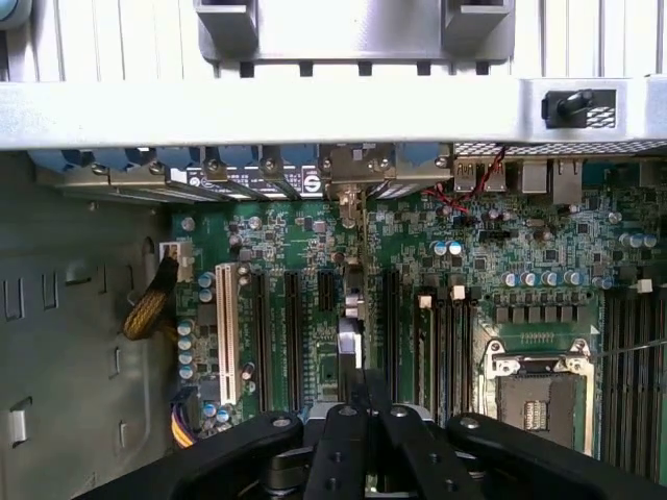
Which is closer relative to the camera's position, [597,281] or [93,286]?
[93,286]

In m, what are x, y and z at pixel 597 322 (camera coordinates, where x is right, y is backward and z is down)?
(0.172, -0.263, 0.044)

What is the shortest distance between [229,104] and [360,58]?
0.633 feet

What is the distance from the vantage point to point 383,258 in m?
0.26

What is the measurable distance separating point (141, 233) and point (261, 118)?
6.21 inches

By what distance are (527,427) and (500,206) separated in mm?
145

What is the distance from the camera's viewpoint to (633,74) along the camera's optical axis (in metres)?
0.27

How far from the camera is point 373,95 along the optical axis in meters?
0.10

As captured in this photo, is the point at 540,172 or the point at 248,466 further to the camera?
the point at 540,172

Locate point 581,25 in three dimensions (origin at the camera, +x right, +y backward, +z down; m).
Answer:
(0.167, -0.272, -0.154)

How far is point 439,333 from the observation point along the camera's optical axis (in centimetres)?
25.9

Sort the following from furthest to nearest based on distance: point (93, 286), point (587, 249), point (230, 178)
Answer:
point (587, 249) > point (93, 286) > point (230, 178)

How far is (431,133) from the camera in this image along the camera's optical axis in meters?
0.10

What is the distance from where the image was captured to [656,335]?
0.865 feet

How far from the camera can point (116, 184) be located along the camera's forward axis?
145 mm

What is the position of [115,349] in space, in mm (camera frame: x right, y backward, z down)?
(-108, -202, 47)

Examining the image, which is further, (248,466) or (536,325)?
(536,325)

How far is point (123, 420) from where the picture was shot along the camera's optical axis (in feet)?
0.68

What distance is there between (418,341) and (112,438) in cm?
17.8

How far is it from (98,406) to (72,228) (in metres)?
0.08

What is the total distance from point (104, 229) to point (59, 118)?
101mm

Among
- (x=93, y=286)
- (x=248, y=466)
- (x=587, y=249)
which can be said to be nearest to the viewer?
(x=248, y=466)

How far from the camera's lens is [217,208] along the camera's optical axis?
0.837 ft
